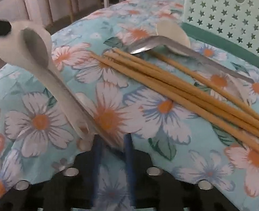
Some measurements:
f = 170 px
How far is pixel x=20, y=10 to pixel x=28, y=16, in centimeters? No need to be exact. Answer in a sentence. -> In the real scene, pixel x=20, y=10 and pixel x=28, y=16 are separated by 12 centimeters, point to point.
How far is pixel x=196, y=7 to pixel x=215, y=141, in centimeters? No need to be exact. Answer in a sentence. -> In the real scene, pixel x=196, y=7 and pixel x=215, y=141 are separated by 20 centimeters, point to point.
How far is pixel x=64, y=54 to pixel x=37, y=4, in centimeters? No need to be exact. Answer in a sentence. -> In the real scene, pixel x=64, y=54 and pixel x=37, y=4 are separated by 144 centimeters, point to point.
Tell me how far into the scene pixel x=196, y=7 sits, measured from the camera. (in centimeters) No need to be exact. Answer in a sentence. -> Pixel x=196, y=7 is at a depth of 21 centimeters.
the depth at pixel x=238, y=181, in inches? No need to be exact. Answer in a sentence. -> Seen from the camera, pixel x=238, y=181 lies at a depth of 4 inches.
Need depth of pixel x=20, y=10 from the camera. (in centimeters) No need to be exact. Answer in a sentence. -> In camera coordinates, pixel x=20, y=10 has a depth of 117 centimeters.
